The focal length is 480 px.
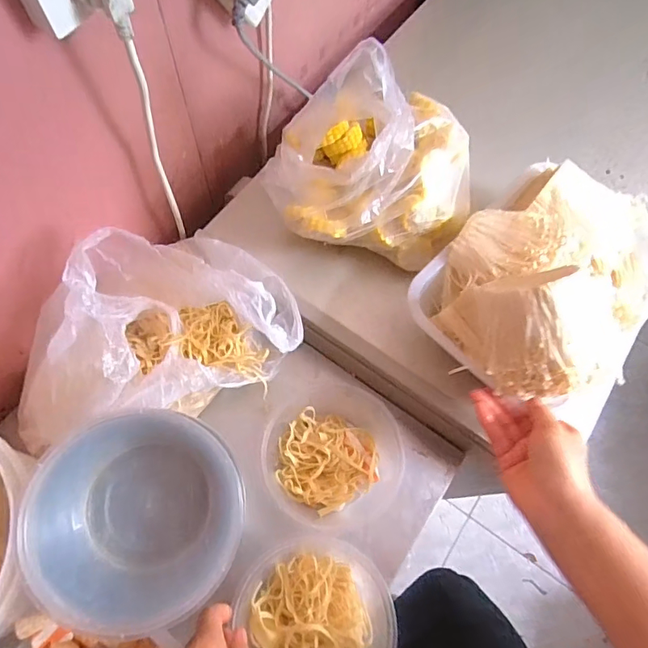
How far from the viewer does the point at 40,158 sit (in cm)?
47.7

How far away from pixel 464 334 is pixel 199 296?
294mm

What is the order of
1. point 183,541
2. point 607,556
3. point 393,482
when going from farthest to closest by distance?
1. point 393,482
2. point 183,541
3. point 607,556

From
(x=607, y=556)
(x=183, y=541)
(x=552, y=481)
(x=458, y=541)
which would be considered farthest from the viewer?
(x=458, y=541)

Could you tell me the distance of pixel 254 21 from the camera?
1.701ft

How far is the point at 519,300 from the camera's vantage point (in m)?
0.426

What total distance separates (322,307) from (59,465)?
12.85 inches

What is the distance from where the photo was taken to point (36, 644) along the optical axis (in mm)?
444

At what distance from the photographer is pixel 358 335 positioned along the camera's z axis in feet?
1.890

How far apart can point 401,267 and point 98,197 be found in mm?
359

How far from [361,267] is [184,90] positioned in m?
0.289

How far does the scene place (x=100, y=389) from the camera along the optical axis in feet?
1.485

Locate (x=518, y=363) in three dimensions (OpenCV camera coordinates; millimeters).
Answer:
(183, 38, 446)

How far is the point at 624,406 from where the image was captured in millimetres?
1484

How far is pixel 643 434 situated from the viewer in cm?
145.3

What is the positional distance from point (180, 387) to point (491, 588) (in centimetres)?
122.6

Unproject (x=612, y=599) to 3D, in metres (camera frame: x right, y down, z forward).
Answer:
(0.212, 0.203, 0.350)

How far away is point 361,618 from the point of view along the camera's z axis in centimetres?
50.9

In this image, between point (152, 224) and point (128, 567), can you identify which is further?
point (152, 224)

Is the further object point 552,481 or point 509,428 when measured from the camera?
point 509,428

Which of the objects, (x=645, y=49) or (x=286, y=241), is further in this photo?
(x=645, y=49)

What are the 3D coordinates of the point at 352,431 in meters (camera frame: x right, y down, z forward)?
(0.035, 0.132, 0.584)

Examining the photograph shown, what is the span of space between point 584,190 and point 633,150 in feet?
0.852
